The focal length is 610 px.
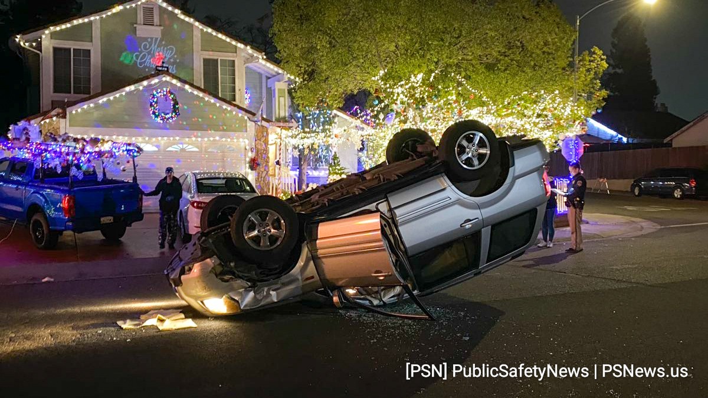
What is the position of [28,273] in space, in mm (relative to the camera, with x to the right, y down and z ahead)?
(-5361, 1218, 10102)

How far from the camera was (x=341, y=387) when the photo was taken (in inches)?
189

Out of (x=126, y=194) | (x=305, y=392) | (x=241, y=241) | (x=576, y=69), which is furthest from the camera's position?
(x=576, y=69)

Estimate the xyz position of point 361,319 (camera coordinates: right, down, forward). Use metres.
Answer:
(0.09, 1.32, 6.74)

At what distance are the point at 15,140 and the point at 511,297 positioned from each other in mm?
10858

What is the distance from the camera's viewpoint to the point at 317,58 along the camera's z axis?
1877 centimetres

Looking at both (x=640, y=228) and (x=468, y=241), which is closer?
(x=468, y=241)

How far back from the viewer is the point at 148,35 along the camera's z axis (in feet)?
69.2

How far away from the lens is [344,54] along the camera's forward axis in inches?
674

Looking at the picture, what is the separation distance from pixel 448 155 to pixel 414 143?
1507 millimetres

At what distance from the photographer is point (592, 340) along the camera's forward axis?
5863 mm

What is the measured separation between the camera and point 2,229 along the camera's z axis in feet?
52.0

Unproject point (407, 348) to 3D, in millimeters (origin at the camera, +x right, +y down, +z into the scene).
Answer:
(497, 1387, 5719)

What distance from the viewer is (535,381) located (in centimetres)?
487

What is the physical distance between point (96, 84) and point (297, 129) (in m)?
7.33

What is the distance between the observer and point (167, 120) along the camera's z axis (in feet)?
64.4

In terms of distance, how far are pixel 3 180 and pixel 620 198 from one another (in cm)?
2577

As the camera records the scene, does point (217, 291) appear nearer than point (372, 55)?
Yes

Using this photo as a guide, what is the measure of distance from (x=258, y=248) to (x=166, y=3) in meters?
17.5

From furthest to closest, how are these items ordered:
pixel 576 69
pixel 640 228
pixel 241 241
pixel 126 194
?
pixel 576 69 > pixel 640 228 > pixel 126 194 > pixel 241 241

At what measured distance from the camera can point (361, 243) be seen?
5891mm

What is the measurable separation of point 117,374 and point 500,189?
160 inches

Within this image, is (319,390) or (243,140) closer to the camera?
(319,390)
